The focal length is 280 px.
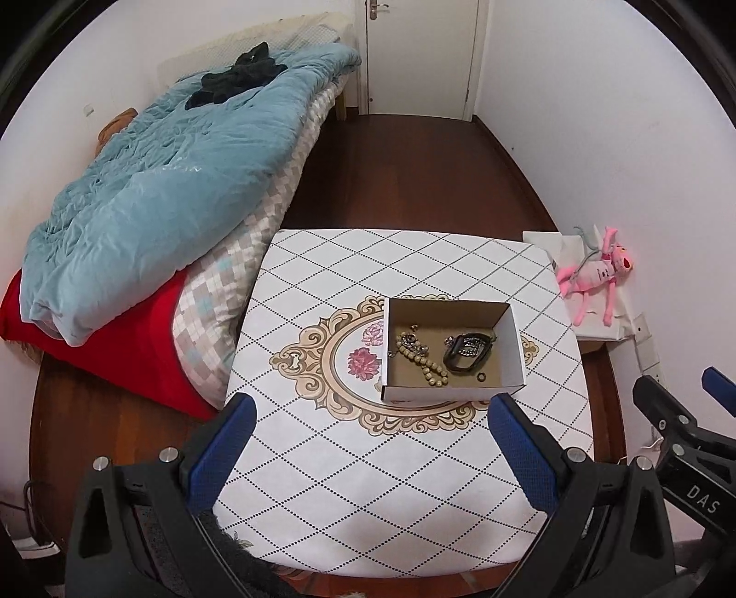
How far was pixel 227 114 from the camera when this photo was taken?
2.618ft

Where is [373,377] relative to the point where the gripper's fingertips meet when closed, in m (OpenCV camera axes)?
(0.005, 0.055, 0.248)

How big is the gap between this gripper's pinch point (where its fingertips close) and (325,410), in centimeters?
25.1

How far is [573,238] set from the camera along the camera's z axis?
2.684 feet

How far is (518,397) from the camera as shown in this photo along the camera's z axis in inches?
14.05

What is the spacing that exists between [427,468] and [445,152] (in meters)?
1.749

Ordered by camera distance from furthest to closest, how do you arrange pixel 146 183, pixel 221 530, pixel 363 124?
pixel 363 124 > pixel 146 183 > pixel 221 530

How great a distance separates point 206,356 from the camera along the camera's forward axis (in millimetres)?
393

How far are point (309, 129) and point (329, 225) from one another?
0.437 m

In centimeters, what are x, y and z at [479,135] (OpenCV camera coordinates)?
(82.6, -133.9, 171.5)

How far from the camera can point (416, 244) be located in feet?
1.649

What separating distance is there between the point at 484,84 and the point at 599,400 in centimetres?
215.9

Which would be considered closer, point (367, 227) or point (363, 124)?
point (367, 227)

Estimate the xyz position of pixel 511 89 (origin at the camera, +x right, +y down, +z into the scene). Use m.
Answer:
(0.858, -1.353, 1.156)

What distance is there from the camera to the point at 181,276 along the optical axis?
0.410 metres

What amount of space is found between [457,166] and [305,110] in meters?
1.018

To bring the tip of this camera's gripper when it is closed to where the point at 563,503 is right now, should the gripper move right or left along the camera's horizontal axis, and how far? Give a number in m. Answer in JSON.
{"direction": "right", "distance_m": 0.049}

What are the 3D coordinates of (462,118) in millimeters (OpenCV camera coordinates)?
(757, -1591, 1832)

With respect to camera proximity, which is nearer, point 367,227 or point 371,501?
point 371,501

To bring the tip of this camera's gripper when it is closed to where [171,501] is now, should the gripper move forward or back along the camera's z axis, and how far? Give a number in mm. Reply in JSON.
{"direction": "back", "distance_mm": 85}

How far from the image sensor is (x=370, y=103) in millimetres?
1765

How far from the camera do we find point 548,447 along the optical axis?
7.0 centimetres

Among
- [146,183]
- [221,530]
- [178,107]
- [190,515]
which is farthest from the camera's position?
[178,107]

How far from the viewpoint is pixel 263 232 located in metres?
0.543

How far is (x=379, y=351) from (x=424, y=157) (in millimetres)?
1491

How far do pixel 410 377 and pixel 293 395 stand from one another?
0.531 ft

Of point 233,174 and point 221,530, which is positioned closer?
point 221,530
